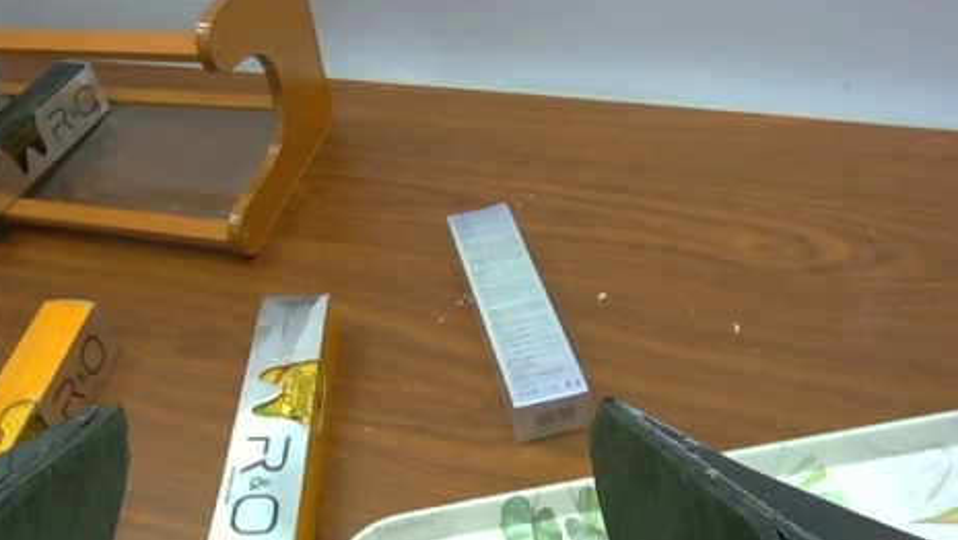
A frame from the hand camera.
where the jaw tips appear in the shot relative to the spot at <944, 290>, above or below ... below
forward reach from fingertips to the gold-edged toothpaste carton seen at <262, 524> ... 4.3 in
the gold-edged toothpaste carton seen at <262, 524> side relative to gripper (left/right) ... left
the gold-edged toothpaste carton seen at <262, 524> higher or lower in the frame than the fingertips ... lower
